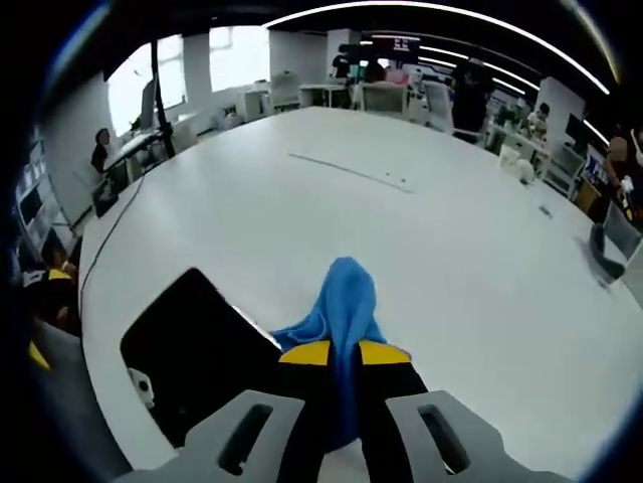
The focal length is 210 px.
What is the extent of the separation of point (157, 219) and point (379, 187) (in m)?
0.41

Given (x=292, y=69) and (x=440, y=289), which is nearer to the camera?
(x=440, y=289)

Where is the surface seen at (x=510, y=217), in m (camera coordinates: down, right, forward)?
(-0.056, 0.350, 0.308)

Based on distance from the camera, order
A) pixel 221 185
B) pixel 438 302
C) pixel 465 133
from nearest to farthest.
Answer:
pixel 438 302 < pixel 221 185 < pixel 465 133

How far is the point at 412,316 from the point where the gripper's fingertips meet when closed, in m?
0.09

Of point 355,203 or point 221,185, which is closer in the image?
point 355,203

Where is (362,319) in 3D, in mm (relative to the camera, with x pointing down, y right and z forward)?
(39, 15, 109)

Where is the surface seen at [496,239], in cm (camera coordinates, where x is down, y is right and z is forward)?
(-0.9, 25.6, 26.1)

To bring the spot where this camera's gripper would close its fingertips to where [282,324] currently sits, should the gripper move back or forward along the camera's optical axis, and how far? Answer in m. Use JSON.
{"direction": "forward", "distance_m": 0.049}

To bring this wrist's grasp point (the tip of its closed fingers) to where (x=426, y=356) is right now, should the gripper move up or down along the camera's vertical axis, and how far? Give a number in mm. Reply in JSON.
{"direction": "down", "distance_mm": 41}

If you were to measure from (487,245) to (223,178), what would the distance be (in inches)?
18.98

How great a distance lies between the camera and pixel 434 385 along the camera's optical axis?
0.441ft

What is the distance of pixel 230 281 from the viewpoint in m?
0.21

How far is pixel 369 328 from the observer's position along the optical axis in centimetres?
11.1

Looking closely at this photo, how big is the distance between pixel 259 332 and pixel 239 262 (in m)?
0.09

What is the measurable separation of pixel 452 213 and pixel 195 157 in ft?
2.17

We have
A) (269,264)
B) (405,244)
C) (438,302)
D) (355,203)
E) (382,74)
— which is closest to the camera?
(438,302)

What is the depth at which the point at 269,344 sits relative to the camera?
0.16 metres

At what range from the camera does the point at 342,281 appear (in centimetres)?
12.2

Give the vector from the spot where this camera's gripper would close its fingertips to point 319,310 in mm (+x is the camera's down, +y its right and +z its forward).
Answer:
(-18, -19, -9)

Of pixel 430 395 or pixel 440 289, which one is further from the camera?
pixel 440 289

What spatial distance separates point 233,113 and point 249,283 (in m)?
4.85

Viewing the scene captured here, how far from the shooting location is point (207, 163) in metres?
0.44

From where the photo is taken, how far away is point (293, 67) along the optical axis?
156.23 inches

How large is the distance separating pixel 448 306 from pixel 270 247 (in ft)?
0.68

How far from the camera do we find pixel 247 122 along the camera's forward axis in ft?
11.55

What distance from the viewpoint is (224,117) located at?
11.558ft
